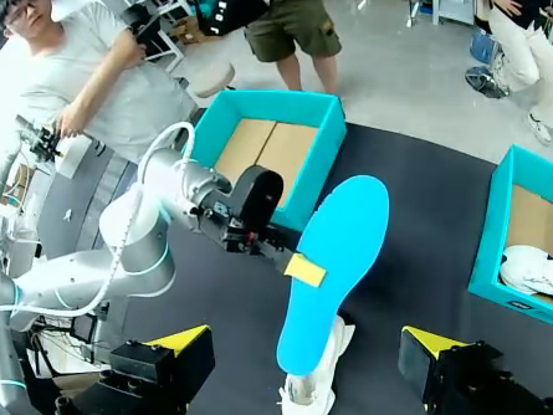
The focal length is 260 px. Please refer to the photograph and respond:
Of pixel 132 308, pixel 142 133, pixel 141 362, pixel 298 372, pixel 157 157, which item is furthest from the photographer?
pixel 142 133

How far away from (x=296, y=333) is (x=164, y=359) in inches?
9.24

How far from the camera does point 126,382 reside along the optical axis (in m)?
0.067

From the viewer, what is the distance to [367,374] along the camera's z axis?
43.5cm

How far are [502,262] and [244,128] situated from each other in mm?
788

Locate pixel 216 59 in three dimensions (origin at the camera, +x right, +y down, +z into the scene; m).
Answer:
(-0.732, -1.733, 2.641)

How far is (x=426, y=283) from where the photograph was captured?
0.458m

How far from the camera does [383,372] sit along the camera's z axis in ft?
1.392

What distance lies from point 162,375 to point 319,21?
52.51 inches

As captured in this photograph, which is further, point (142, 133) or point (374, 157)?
point (142, 133)

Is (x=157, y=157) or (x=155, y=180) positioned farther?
(x=157, y=157)

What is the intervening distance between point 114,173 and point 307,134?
95.6cm

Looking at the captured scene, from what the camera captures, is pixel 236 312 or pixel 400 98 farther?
pixel 400 98

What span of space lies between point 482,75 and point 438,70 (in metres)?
0.375

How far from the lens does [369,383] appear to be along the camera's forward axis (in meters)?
0.425

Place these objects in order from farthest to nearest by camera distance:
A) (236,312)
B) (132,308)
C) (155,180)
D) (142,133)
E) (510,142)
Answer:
(510,142)
(142,133)
(132,308)
(236,312)
(155,180)

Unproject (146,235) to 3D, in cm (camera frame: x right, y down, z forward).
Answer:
(-17.5, 3.3, 31.7)

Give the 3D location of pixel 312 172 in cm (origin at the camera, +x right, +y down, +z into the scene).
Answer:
(7.5, -7.6, 54.9)

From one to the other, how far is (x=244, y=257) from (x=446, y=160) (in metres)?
0.560

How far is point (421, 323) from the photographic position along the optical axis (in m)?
0.432

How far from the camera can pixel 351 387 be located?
0.436 m

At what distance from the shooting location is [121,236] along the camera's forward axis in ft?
1.007

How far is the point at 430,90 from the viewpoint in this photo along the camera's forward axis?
4.956 ft
